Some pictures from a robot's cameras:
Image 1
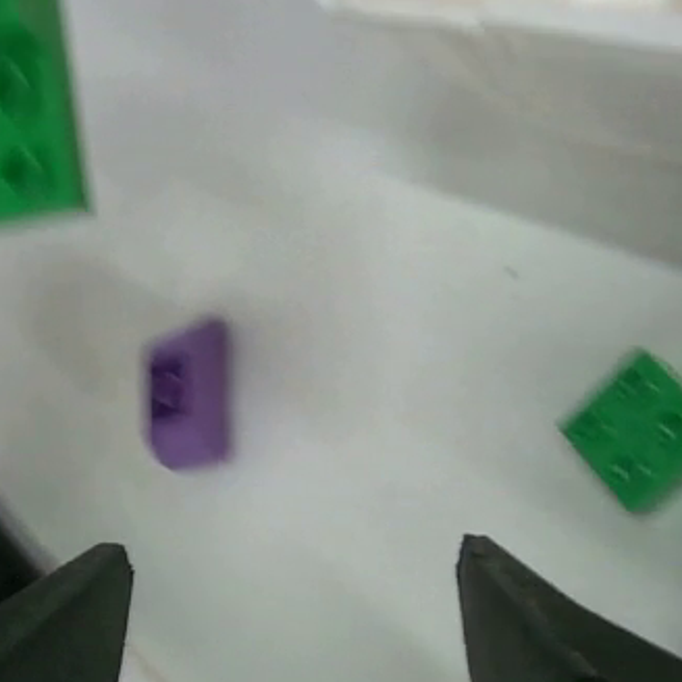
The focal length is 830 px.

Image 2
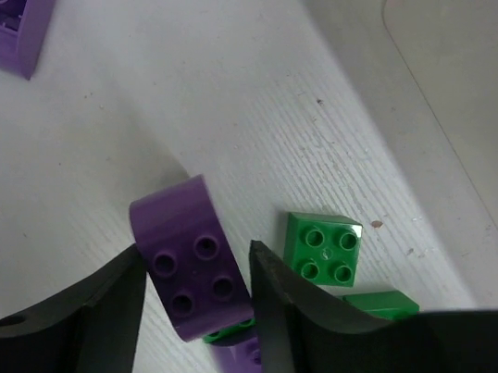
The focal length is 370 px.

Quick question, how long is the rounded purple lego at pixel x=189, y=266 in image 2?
2.2 inches

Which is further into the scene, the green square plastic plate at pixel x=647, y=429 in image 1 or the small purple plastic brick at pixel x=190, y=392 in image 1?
the small purple plastic brick

